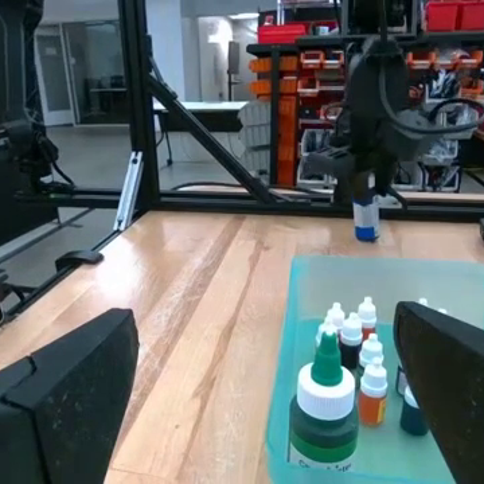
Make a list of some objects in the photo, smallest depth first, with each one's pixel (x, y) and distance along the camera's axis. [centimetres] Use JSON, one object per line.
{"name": "green glue bottle", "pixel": [324, 418], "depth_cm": 20.8}
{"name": "small orange bottle", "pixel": [371, 405], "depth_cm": 29.5}
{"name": "small white bottle", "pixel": [371, 348], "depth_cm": 32.1}
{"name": "small white bottle", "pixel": [335, 315], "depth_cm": 36.5}
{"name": "small white bottle", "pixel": [366, 311], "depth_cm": 37.1}
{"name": "orange storage bin", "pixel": [473, 61], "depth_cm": 183.4}
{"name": "orange storage bin", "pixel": [315, 58], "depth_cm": 211.3}
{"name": "red plastic bin", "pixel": [287, 34], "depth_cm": 220.2}

